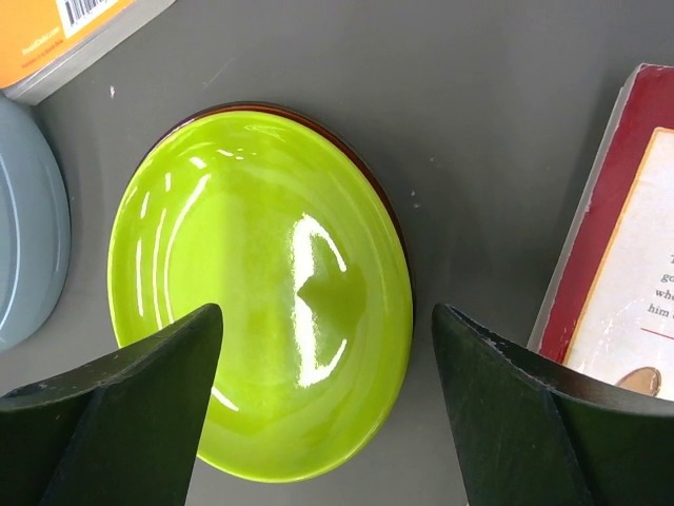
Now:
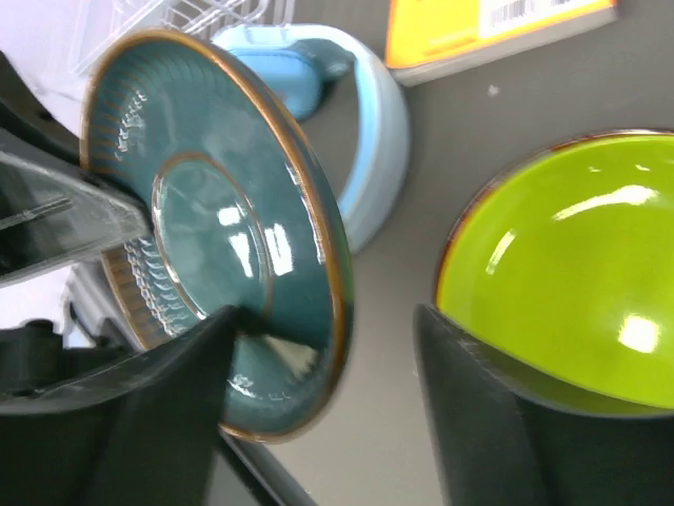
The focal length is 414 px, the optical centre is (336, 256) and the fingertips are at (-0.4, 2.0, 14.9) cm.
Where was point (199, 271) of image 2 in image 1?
out of view
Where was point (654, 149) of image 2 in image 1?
[195, 136]
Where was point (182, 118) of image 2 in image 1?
out of view
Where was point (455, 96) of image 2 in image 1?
[82, 105]
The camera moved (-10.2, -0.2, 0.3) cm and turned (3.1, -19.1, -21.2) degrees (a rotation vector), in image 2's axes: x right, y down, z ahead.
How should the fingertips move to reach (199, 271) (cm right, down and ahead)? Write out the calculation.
Match in image 1: out of view, so can't triangulate
Estimated depth ~ 15.3 cm
Right of the camera = (x - centre x) * depth / focal length = (199 - 336) * 15.3 / 414 = -5.1 cm
Down from the camera = (y - centre y) * depth / focal length = (271 - 256) * 15.3 / 414 = 0.6 cm
Offset = (right, down, depth) - fingertips = (-5.1, 0.6, 15.3) - (-0.4, 2.0, 14.9) = (-4.7, -1.4, 0.4) cm
Between the fingers? maybe
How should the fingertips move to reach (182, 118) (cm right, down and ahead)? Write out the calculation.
Match in image 1: out of view, so can't triangulate
Estimated depth ~ 13.0 cm
Right of the camera = (x - centre x) * depth / focal length = (182 - 336) * 13.0 / 414 = -4.8 cm
Down from the camera = (y - centre y) * depth / focal length = (118 - 256) * 13.0 / 414 = -4.3 cm
Offset = (right, down, depth) - fingertips = (-4.8, -4.3, 13.0) - (-0.4, 2.0, 14.9) = (-4.4, -6.3, -1.9) cm
Between the fingers? no
